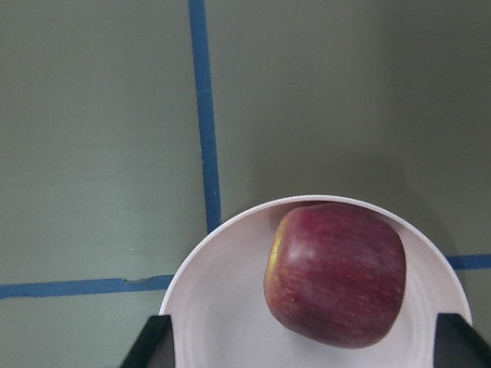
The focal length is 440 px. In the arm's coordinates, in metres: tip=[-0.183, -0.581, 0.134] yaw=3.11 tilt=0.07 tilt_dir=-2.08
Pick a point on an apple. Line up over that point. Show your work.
Apple: at (335, 276)
Where the gripper would land: (294, 285)
Gap right in the image ≈ 0.019 m
Gap up in the image ≈ 0.006 m
Image right, in the arm's axes = (cos(yaw), sin(yaw)) = (cos(3.11), sin(3.11)) = (-1.000, 0.032)
Image up, in the arm's axes = (-sin(yaw), cos(yaw)) = (-0.032, -1.000)
Move = gap right × image right + gap up × image up = 0.019 × (-1.000, 0.032) + 0.006 × (-0.032, -1.000) = (-0.019, -0.005) m
Target = tip + move = (-0.183, -0.581) + (-0.019, -0.005) = (-0.202, -0.586) m
Distance to move = √((-0.019)² + (-0.005)²) = 0.01965 m
Already lined up (within 0.02 m)? 0.01965 < 0.02, so yes
